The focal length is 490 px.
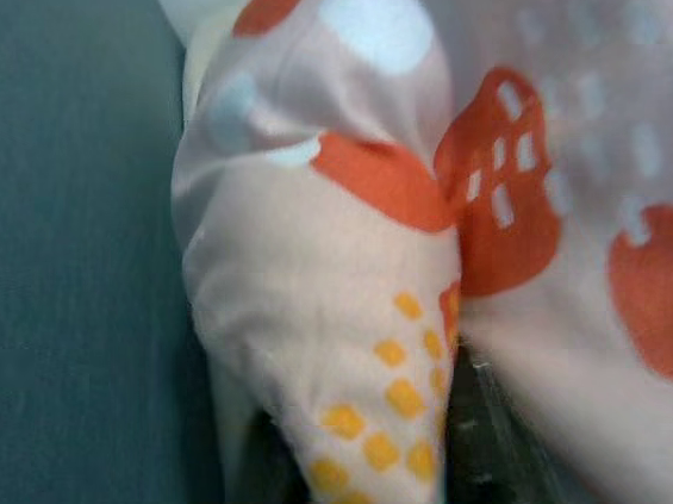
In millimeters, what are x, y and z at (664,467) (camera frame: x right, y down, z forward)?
(48, 31, 70)

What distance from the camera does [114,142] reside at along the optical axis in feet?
1.023

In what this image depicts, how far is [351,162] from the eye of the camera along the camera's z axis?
0.085 meters

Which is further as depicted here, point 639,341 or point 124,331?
point 124,331

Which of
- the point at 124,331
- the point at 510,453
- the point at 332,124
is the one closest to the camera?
the point at 510,453

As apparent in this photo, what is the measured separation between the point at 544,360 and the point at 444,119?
0.171ft

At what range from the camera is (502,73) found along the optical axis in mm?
105

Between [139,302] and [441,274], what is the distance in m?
0.217

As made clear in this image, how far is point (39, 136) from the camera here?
239 millimetres

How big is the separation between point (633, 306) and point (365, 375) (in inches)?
1.84

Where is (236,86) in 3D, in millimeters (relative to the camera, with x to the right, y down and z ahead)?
(-20, -32, 96)

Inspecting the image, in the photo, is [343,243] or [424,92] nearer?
[343,243]

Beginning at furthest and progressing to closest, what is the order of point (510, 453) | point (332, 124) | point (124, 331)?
1. point (124, 331)
2. point (332, 124)
3. point (510, 453)

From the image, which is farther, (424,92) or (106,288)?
(106,288)

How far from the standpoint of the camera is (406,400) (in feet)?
0.214

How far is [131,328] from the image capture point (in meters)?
0.242

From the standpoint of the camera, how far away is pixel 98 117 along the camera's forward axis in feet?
0.999

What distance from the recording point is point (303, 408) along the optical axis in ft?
0.211

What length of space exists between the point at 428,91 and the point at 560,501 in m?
0.075

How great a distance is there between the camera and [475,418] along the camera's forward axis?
0.069 meters

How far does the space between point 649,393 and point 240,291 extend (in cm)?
6.5

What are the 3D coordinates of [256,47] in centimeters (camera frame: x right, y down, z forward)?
(-1.6, -4.1, 9.8)
